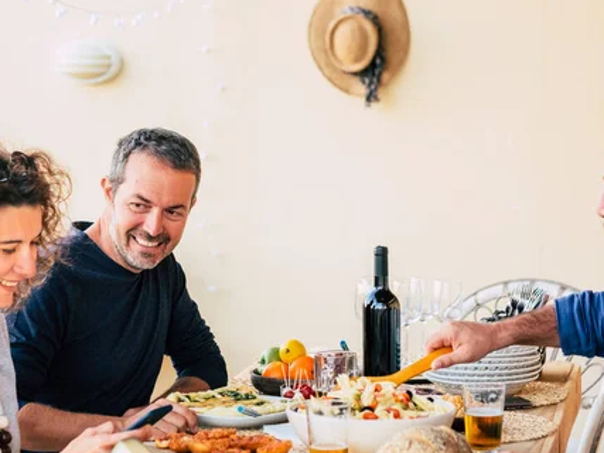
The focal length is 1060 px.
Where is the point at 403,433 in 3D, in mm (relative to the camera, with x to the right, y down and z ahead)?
(153, 312, 1594)

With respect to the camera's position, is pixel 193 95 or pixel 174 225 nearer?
pixel 174 225

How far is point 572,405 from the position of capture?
2.43 m

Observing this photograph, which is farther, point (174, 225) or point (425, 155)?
point (425, 155)

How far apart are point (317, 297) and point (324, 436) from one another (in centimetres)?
265

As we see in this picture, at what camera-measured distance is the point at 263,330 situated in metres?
4.41

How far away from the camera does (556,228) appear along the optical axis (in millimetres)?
4064

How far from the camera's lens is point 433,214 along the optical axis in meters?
4.21

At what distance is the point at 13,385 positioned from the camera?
6.62 feet

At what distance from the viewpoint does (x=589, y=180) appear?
4019 millimetres

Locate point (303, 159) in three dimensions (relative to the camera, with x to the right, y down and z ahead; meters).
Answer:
(0.01, -0.27, 4.33)

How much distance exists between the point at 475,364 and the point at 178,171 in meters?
0.83

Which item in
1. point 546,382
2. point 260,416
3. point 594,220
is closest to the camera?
point 260,416

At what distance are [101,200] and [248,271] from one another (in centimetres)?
69

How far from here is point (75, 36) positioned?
4.49 meters

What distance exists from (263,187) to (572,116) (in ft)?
4.13

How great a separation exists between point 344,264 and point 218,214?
0.56 m

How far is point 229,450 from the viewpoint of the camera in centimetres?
174

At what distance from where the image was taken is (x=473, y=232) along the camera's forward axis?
164 inches

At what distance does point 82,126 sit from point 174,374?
1.11 meters

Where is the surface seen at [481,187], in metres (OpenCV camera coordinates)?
(0.70, -0.15, 4.15)

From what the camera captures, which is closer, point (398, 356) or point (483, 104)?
point (398, 356)

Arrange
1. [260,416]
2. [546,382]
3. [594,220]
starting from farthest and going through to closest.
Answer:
[594,220] → [546,382] → [260,416]
